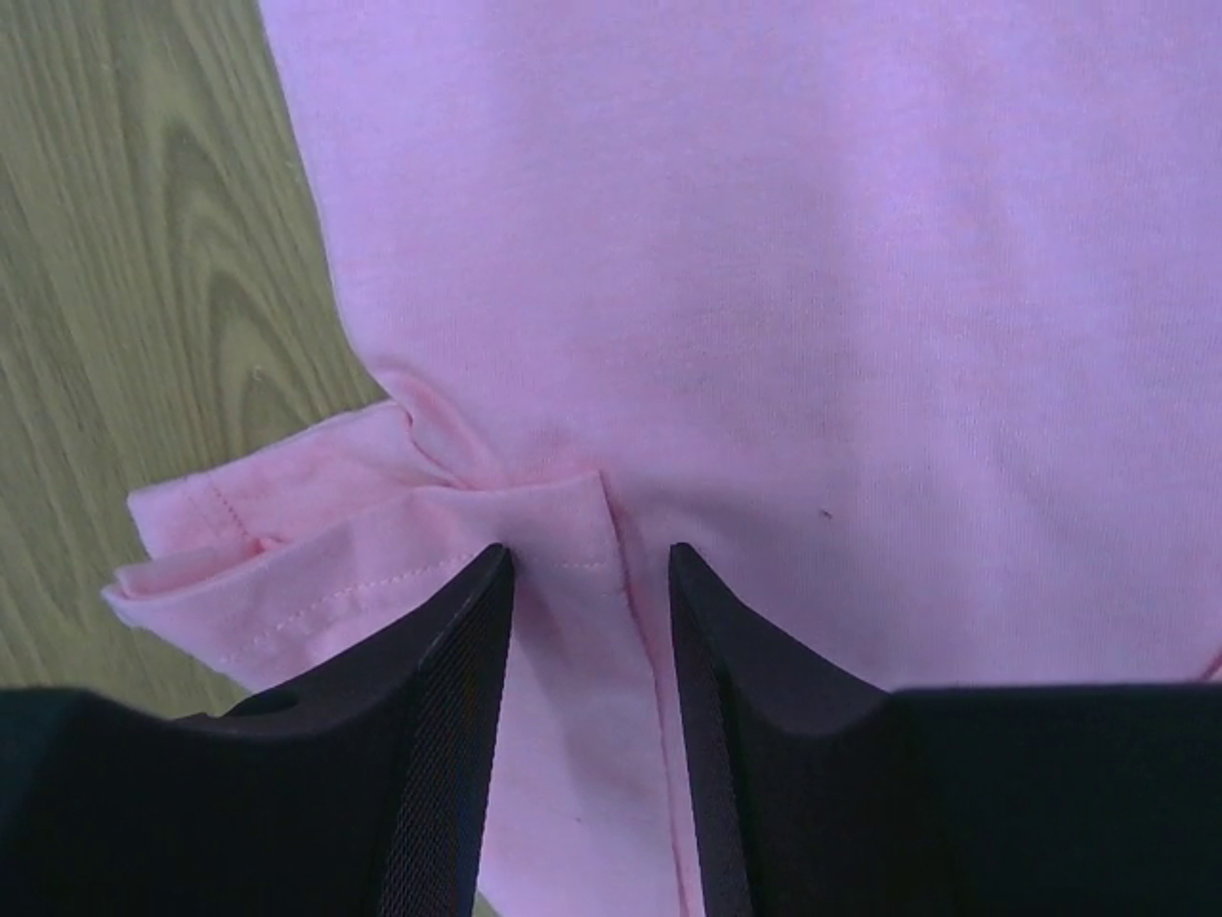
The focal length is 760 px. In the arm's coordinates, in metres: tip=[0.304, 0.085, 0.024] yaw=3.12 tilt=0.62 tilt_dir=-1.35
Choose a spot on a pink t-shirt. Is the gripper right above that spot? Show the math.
Pink t-shirt: pixel (816, 291)
Spot straight below the gripper: (589, 560)
Gap right in the picture ≈ 0.041 m
Gap up in the picture ≈ 0.052 m
Picture right, in the arm's axes = (cos(yaw), sin(yaw)) = (cos(3.12), sin(3.12)) = (-1.000, 0.022)
Picture up, in the arm's axes = (-sin(yaw), cos(yaw)) = (-0.022, -1.000)
Move = gap right × picture right + gap up × picture up = 0.041 × (-1.000, 0.022) + 0.052 × (-0.022, -1.000) = (-0.042, -0.051) m
New position = tip + move = (0.304, 0.085) + (-0.042, -0.051) = (0.262, 0.034) m
Distance to move = √((-0.042)² + (-0.051)²) = 0.066 m
Lined up (within 0.02 m)? 0.066 ≥ 0.02, so no
